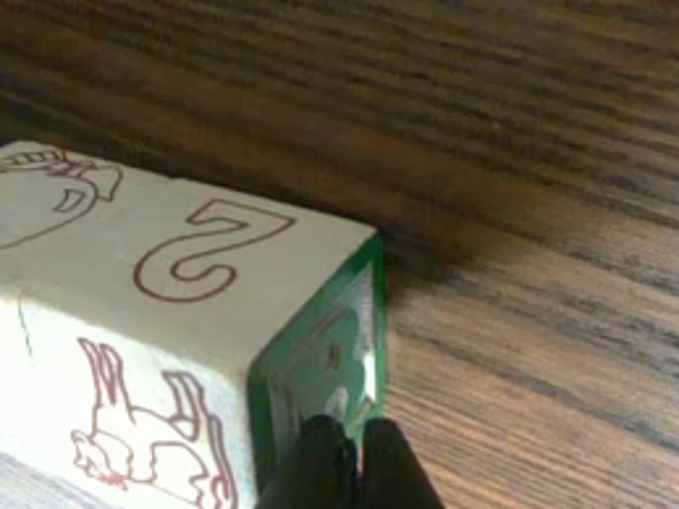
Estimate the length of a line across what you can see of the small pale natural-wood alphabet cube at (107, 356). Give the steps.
Actual size ≈ 3.9 cm
Edges: (77, 481), (153, 176)
Apparent size = √((153 − 77)² + (481 − 176)²) = 314 px
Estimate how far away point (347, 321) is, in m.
0.10
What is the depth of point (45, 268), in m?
0.10
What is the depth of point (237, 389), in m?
0.08
